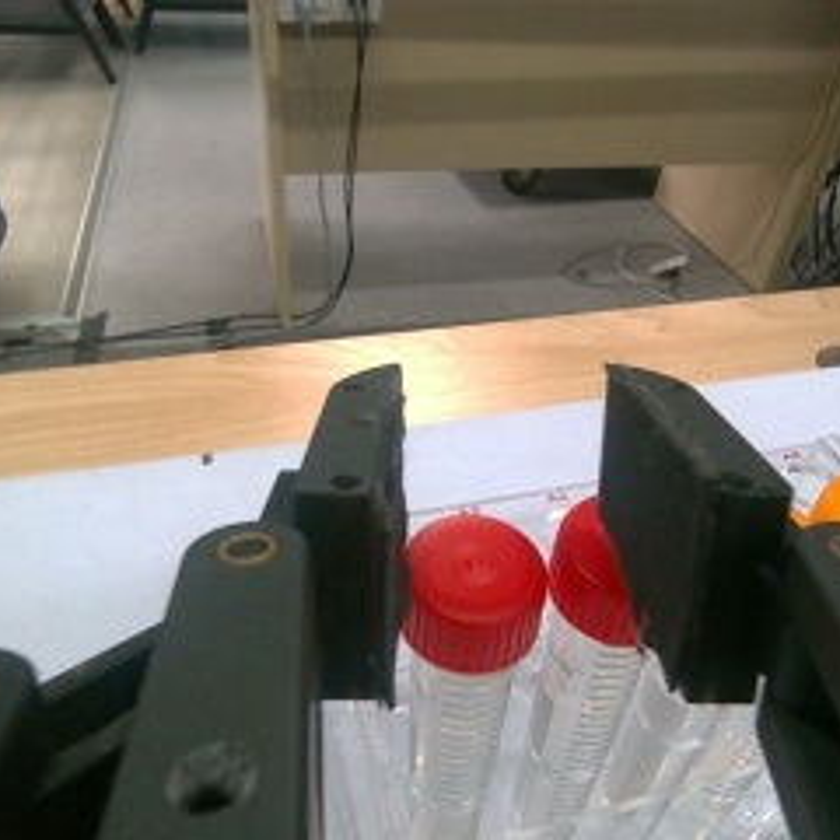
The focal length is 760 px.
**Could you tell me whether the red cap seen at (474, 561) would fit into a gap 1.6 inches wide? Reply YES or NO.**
YES

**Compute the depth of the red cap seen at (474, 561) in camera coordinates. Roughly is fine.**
4 inches

